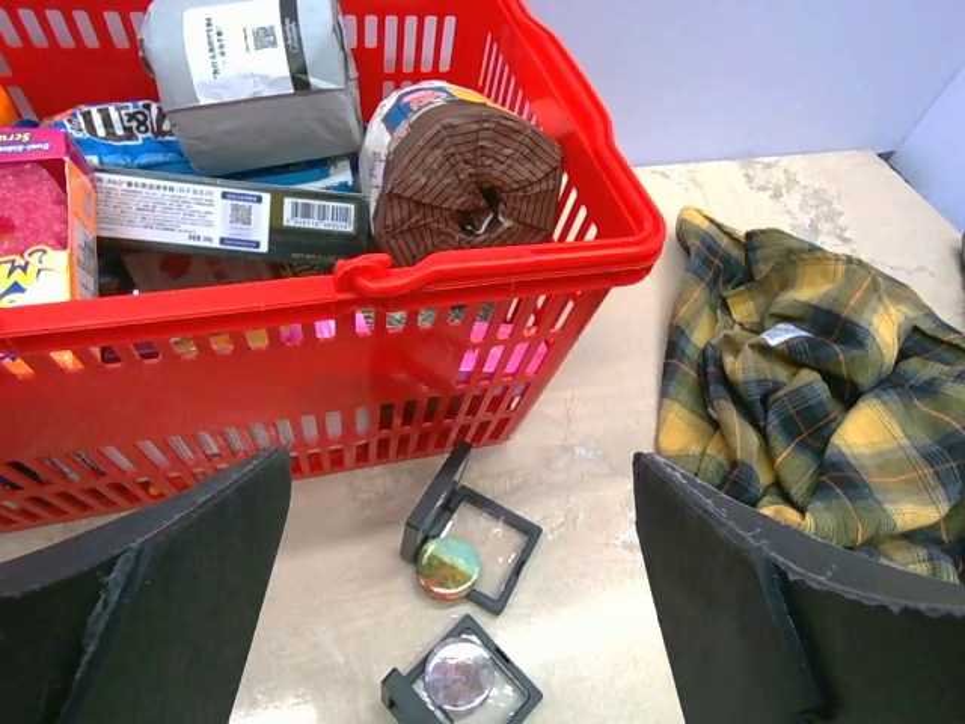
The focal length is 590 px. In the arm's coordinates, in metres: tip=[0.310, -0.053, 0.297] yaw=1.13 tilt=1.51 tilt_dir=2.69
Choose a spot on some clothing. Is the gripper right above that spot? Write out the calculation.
Clothing: at (811, 391)
Spot straight below the gripper: (429, 674)
Error right in the image: about 0.295 m
Error up in the image: about 0.200 m
Image right, in the arm's axes = (cos(yaw), sin(yaw)) = (cos(1.13), sin(1.13)) = (0.427, 0.904)
Image up, in the arm's axes = (-sin(yaw), cos(yaw)) = (-0.904, 0.427)
Move = error right * image right + error up * image up = 0.295 * (0.427, 0.904) + 0.200 * (-0.904, 0.427) = (-0.055, 0.352) m
New position = tip + move = (0.310, -0.053) + (-0.055, 0.352) = (0.255, 0.299) m
Length of the move = sqrt((-0.055)^2 + 0.352^2) = 0.356 m
Lined up (within 0.02 m)? 0.356 >= 0.02, so no
